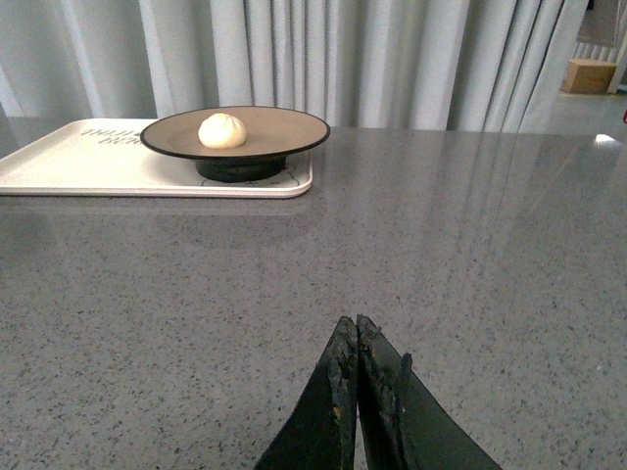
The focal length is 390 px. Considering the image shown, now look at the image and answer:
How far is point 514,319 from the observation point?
0.269m

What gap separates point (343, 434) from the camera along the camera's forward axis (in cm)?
6.2

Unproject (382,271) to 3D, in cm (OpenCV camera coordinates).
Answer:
(5.5, 2.6, 31.4)

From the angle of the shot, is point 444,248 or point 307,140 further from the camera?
point 307,140

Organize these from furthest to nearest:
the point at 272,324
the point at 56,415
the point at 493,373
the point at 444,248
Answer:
1. the point at 444,248
2. the point at 272,324
3. the point at 493,373
4. the point at 56,415

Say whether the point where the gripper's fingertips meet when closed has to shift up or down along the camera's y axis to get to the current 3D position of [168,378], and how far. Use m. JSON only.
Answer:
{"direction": "down", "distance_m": 0.057}

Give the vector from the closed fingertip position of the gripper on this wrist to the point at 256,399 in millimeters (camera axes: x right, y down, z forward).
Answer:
(-39, 64, 109)

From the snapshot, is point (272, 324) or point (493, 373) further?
point (272, 324)

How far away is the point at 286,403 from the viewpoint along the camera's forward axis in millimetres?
208

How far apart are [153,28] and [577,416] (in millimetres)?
702

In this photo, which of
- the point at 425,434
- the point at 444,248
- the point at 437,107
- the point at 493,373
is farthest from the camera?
the point at 437,107

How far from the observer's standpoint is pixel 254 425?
0.197 meters

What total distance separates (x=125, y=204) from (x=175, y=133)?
5.07 inches

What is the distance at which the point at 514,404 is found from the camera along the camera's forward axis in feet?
0.692

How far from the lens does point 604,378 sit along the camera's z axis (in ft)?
0.745

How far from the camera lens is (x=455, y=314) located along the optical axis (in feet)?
0.893

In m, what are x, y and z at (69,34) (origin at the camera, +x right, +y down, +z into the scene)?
(-0.404, -0.339, 0.637)

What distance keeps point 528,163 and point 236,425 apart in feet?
1.721

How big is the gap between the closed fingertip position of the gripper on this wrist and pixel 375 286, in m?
0.201

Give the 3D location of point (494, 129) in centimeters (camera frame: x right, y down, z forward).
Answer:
(31.3, -19.1, 67.2)

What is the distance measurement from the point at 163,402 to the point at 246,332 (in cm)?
6.5

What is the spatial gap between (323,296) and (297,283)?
25mm

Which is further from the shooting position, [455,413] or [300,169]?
[300,169]

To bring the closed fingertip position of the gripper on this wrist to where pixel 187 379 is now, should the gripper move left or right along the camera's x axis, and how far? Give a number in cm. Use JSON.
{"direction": "left", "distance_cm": 7.9}

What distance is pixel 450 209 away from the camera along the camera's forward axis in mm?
416

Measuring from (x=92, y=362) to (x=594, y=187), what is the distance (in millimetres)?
548

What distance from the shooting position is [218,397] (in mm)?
210
